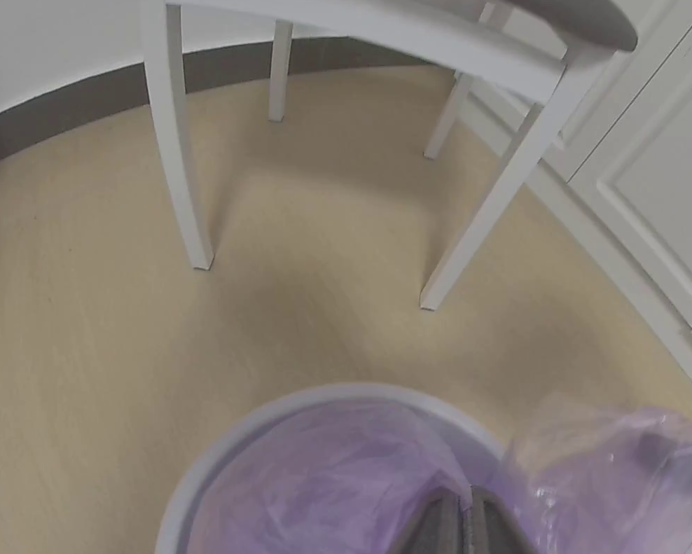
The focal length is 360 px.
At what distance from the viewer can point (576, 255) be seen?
66.1 cm

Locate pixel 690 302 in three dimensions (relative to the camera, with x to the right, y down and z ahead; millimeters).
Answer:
(632, 39, 476)

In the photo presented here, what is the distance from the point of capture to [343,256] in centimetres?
57.5

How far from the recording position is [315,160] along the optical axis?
0.690 meters

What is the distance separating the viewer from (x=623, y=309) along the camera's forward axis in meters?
0.599

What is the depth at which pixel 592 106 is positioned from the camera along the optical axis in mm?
541

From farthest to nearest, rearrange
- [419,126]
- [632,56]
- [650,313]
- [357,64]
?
1. [357,64]
2. [419,126]
3. [650,313]
4. [632,56]

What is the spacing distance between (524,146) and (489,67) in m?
0.082

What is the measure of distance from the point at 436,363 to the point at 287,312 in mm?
219

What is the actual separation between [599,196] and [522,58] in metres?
0.511

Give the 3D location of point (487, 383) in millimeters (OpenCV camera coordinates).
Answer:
(199, 155, 482)

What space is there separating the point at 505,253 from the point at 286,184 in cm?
41.3

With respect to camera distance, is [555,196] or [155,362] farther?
[555,196]

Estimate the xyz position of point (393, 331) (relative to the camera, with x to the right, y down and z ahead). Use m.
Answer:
(0.065, 0.078, 0.514)

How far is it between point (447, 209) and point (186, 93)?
0.609 m

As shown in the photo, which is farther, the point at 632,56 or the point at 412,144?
the point at 412,144

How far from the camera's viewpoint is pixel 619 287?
623mm

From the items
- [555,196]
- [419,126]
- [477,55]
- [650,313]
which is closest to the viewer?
[477,55]

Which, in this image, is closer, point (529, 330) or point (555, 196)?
point (529, 330)

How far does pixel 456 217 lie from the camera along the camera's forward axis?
26.15 inches

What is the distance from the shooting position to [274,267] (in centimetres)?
54.9

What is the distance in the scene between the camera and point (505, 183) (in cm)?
32.8

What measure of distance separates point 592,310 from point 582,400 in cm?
19.9
